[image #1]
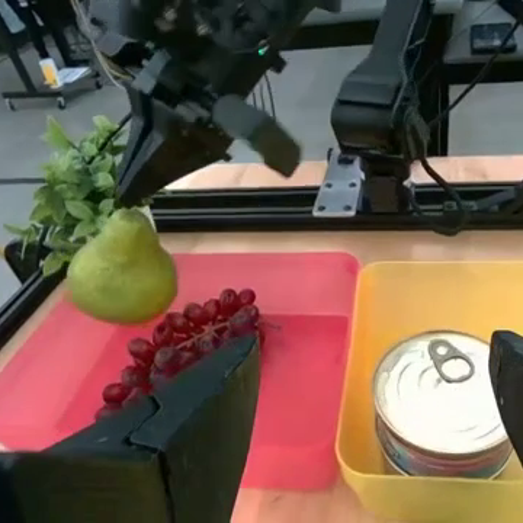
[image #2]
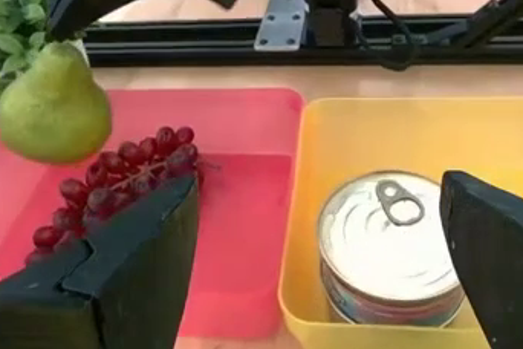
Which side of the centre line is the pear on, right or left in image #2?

left

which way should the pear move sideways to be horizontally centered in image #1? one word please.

right

